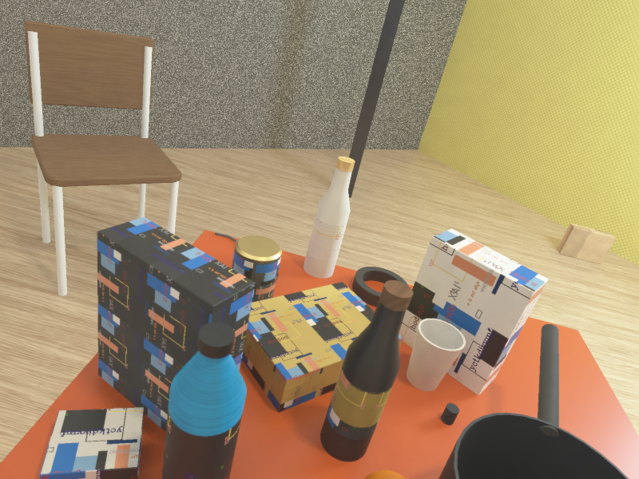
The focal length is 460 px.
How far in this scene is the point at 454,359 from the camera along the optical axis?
645 mm

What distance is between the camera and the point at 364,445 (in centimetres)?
53.8

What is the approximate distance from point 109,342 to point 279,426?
8.89 inches

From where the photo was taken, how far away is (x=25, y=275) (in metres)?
1.705

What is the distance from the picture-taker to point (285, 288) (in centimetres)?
82.6

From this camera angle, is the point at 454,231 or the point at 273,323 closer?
the point at 273,323

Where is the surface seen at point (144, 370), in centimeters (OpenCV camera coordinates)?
(-19.5, 14.6, 51.0)

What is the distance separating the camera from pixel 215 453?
1.333 feet

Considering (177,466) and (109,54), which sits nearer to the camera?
(177,466)

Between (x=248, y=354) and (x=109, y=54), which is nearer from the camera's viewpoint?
(x=248, y=354)

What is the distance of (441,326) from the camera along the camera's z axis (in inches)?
27.02

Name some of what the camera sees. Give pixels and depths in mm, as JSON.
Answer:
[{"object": "box", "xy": [303, 342], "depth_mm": 623}, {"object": "can", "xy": [258, 263], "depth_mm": 691}]

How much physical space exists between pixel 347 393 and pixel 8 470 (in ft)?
1.132

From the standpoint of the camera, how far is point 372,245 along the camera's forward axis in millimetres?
2543

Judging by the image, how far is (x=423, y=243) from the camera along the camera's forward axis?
8.909 ft

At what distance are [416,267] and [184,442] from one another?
2.126 metres

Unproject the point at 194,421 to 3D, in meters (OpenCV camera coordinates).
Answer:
(-0.104, 0.152, 0.382)

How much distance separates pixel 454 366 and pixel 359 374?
28.4cm
